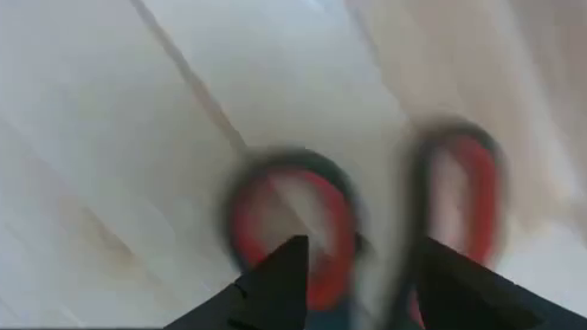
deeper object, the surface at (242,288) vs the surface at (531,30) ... surface at (531,30)
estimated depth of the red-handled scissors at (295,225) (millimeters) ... 114
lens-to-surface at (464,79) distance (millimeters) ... 115
